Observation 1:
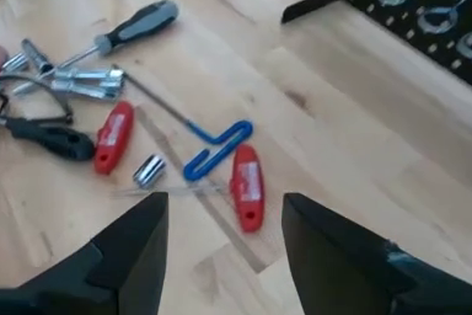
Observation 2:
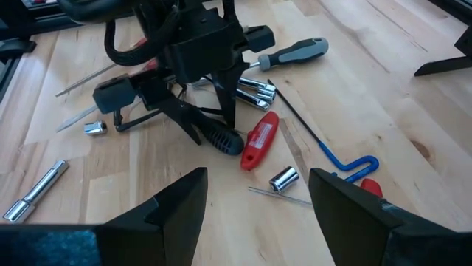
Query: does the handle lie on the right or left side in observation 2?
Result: right
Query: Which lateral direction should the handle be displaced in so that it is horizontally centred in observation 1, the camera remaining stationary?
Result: right
